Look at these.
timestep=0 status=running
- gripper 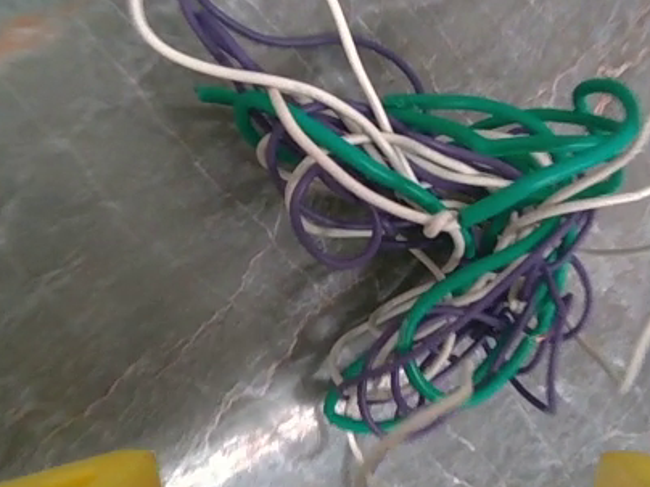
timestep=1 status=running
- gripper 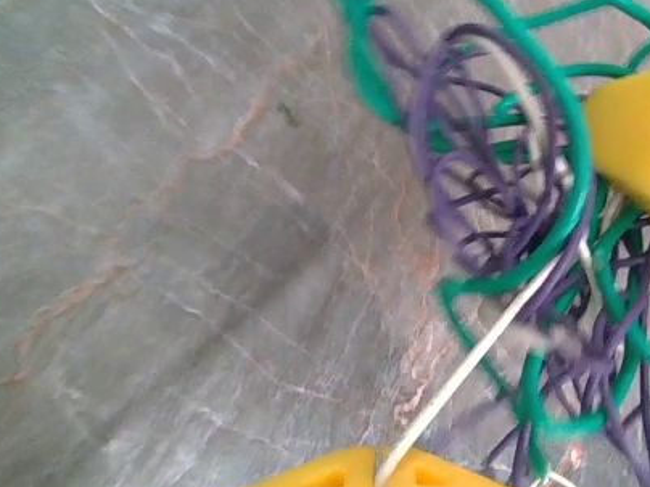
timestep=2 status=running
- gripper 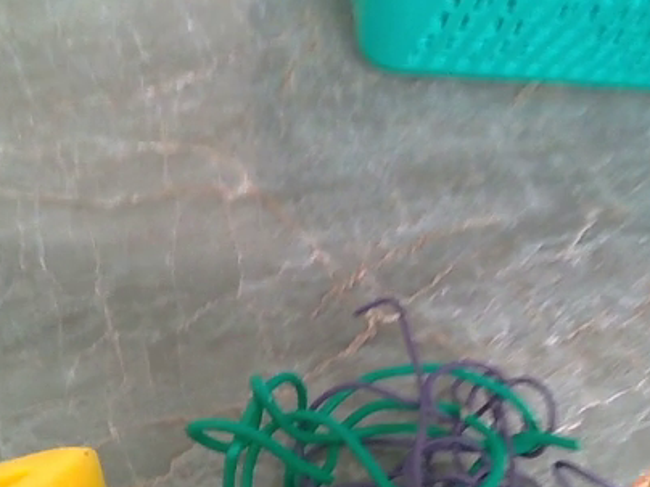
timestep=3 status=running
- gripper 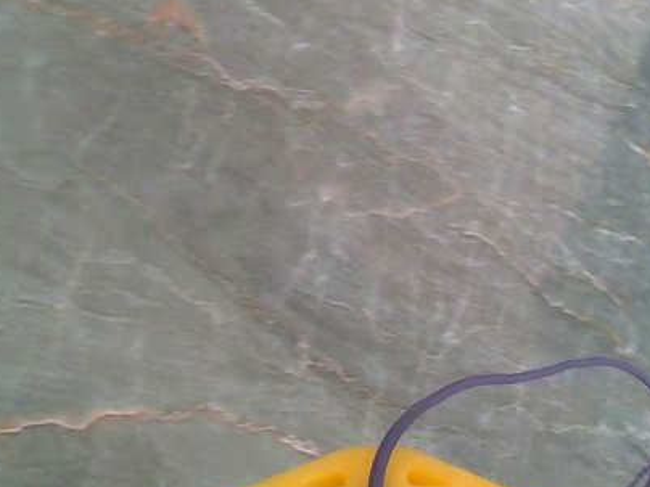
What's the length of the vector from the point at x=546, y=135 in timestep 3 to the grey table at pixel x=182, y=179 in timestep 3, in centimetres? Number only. 16.4
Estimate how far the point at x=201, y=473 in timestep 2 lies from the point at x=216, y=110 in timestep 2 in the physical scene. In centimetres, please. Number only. 13.1
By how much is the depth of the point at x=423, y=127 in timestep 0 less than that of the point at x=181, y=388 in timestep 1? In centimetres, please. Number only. 2.2
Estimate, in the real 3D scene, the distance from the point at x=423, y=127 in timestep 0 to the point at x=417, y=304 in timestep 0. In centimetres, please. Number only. 3.5
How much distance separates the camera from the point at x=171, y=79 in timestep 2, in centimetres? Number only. 24.7
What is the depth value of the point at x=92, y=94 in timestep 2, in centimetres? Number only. 23.8
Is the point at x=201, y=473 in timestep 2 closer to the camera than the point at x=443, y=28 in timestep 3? yes
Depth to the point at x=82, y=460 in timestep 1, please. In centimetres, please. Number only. 13.0
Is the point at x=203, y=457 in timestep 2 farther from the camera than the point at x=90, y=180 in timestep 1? yes
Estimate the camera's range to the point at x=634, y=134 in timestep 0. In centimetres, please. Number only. 10.2
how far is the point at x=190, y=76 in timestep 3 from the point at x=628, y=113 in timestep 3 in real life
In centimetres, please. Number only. 21.5
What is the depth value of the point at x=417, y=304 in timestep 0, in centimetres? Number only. 12.6
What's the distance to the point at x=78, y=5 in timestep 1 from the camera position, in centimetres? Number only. 15.3
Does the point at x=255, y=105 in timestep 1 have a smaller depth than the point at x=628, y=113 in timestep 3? yes
